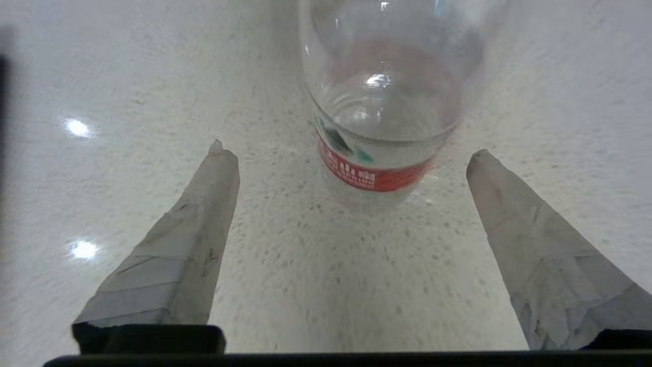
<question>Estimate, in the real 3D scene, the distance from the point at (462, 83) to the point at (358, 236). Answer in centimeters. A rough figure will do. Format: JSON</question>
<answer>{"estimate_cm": 13}</answer>
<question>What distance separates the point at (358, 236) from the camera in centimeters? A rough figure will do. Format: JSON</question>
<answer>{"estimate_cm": 20}</answer>
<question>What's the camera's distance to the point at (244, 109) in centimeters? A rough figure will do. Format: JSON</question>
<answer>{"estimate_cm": 24}</answer>
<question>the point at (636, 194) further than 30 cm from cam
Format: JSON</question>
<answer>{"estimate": false}</answer>
